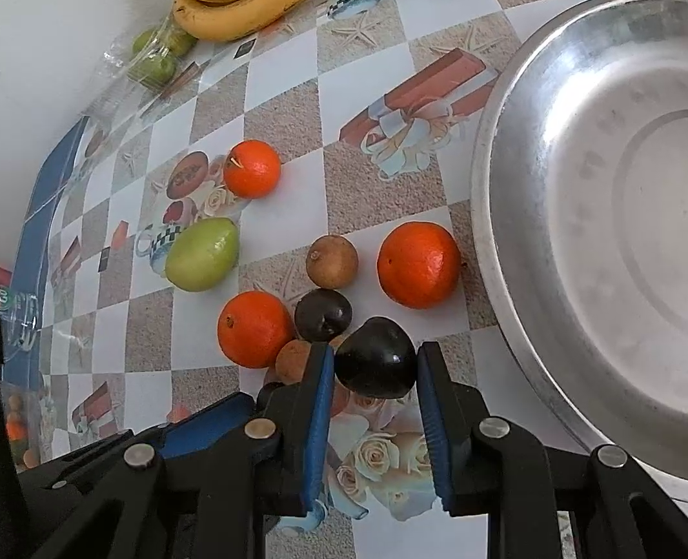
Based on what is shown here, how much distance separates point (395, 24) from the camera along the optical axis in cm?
23.0

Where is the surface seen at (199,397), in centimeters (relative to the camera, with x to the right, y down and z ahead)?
(-9.3, 7.6, 23.5)

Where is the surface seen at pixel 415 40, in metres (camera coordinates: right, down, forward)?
(0.044, -0.153, 0.218)

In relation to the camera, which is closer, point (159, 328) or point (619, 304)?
point (619, 304)

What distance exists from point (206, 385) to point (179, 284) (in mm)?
64

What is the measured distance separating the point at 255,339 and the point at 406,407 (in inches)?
3.07

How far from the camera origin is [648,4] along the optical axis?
0.385 feet

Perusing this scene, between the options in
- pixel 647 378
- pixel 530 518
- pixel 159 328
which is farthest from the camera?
pixel 159 328

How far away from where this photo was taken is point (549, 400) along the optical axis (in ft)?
0.373

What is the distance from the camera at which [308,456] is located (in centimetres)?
7.7

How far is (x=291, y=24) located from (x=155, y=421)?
33.5cm

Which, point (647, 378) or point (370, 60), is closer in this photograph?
point (647, 378)

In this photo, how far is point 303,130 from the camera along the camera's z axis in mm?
245

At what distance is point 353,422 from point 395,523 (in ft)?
0.177

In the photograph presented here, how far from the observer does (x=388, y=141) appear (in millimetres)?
209

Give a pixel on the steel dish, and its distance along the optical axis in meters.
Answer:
(507, 172), 0.149 meters

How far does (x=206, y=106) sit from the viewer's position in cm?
31.3

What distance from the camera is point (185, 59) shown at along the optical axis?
15.04 inches
